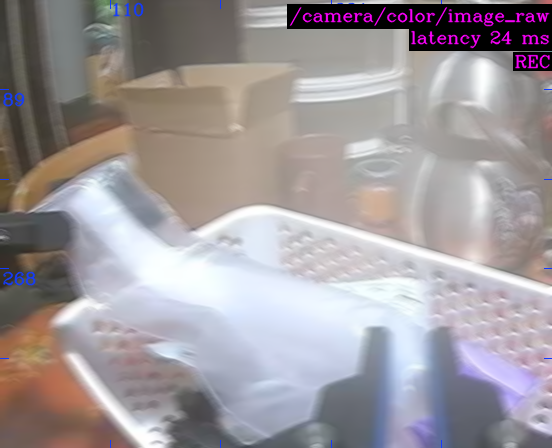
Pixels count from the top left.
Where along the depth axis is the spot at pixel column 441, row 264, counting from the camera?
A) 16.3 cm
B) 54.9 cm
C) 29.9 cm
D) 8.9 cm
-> C
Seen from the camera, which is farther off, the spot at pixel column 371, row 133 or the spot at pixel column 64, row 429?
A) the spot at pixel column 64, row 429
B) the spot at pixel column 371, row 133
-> B
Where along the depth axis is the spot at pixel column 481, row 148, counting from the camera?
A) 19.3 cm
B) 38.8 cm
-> B
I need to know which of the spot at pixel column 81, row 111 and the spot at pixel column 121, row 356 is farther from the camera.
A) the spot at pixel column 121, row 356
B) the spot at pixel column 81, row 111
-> B
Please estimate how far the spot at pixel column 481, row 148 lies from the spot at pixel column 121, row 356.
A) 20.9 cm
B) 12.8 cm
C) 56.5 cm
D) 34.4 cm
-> D
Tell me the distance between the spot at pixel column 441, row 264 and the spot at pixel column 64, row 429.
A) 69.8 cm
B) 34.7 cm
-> B
